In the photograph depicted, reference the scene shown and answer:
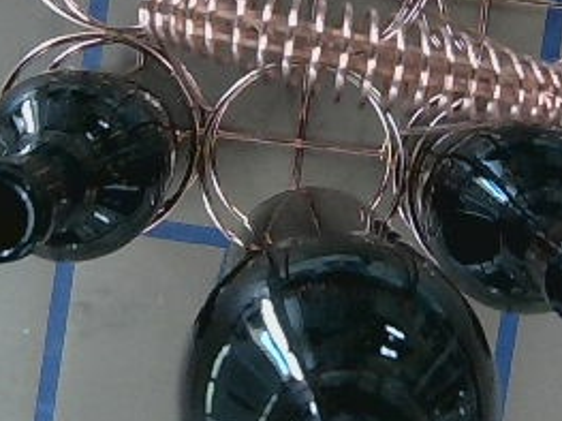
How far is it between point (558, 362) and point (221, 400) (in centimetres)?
35.8

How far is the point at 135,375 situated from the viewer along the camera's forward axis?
540 mm

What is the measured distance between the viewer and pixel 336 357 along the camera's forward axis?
0.206 metres

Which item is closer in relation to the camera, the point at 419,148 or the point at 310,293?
the point at 310,293

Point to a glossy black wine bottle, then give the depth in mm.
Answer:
(340, 357), 206 mm

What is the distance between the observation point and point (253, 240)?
0.354 metres

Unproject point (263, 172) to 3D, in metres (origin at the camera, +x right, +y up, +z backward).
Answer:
(-0.009, 0.020, -0.521)

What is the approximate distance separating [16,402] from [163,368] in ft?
0.266

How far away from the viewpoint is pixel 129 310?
535 mm

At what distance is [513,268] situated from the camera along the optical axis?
0.348 meters

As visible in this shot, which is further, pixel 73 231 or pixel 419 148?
pixel 419 148

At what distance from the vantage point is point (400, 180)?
1.546 ft

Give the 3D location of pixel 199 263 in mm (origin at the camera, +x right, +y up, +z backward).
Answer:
(-43, -28, -531)

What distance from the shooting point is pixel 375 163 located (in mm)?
519

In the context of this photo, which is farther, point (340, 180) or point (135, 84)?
point (340, 180)

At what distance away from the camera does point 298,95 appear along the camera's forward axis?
513mm

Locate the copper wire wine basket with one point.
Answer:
(332,18)

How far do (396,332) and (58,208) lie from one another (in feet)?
0.379

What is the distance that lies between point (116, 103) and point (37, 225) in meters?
0.091
